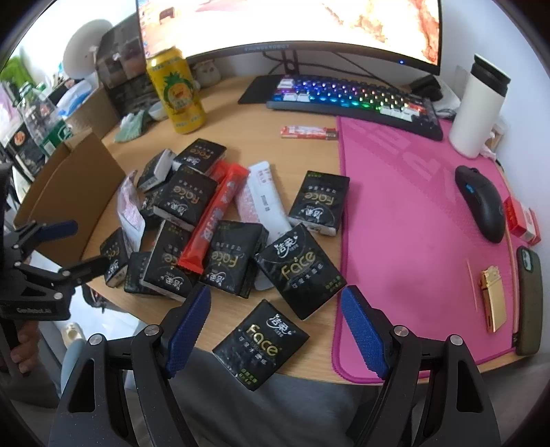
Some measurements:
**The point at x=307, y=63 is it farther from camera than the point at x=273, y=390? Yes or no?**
yes

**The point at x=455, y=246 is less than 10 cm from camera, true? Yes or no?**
no

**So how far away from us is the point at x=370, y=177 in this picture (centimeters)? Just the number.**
22.7

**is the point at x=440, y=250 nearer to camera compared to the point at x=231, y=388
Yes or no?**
yes

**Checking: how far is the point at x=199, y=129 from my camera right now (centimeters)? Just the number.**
33.3

